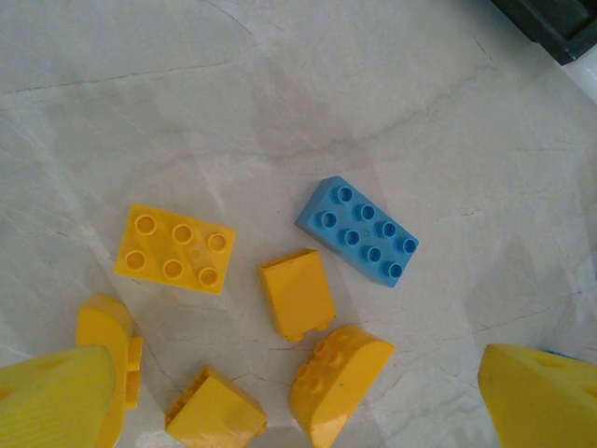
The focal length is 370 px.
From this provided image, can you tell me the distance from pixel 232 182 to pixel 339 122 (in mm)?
72

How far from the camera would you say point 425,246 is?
0.23 metres

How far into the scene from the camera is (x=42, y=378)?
0.234 ft

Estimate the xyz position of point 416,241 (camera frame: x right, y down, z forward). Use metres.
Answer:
(0.070, 0.009, 0.207)

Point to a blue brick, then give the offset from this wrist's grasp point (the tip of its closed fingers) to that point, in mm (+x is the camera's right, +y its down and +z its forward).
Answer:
(359, 231), offset (35, -32, 103)

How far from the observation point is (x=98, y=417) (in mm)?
87

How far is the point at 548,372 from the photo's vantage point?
0.07 m

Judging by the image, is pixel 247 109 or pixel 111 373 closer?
pixel 111 373

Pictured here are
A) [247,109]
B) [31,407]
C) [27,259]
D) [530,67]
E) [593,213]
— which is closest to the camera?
[31,407]

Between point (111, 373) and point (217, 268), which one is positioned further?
point (217, 268)

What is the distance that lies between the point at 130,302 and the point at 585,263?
0.33 metres

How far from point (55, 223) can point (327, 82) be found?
0.520ft

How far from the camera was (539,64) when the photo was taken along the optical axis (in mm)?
267

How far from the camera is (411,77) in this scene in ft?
0.75

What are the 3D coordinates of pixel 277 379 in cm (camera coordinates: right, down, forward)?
(-0.9, 8.5, 20.0)

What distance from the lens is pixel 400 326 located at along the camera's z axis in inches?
8.93

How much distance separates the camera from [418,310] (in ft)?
0.76

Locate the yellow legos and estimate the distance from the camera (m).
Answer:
(176, 247), 0.164 m

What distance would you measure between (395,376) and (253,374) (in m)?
0.09
